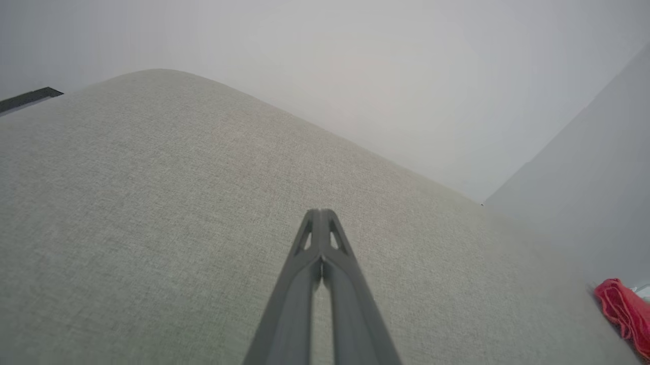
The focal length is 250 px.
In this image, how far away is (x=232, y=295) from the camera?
17.4cm

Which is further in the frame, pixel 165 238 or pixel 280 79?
pixel 280 79

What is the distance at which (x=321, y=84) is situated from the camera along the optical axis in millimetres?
658

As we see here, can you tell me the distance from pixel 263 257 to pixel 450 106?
635mm

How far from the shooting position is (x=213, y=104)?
14.60 inches

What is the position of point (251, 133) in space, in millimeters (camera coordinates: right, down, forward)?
(-97, -56, 339)

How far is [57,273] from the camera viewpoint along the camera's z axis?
0.461 feet

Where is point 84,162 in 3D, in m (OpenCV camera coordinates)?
(-0.206, -0.010, 0.208)

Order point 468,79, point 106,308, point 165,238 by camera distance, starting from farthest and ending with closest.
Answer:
1. point 468,79
2. point 165,238
3. point 106,308

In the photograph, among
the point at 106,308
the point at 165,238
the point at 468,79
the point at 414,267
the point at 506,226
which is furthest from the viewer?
the point at 468,79

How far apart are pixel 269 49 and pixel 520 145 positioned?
2.382 feet

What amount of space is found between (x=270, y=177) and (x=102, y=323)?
0.594 ft

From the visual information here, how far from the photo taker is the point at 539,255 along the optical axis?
16.75 inches

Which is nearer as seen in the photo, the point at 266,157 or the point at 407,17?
the point at 266,157

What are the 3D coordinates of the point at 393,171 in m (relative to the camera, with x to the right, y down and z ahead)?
(0.122, -0.004, 0.432)

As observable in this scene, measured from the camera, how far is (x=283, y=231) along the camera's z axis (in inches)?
9.05

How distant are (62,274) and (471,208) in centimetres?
52.5

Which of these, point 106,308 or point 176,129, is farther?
point 176,129

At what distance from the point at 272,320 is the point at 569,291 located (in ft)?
1.749

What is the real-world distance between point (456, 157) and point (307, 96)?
1.520 feet

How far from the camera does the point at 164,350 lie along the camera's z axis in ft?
0.456

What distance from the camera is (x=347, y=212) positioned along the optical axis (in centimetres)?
28.5

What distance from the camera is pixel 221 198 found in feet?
0.759
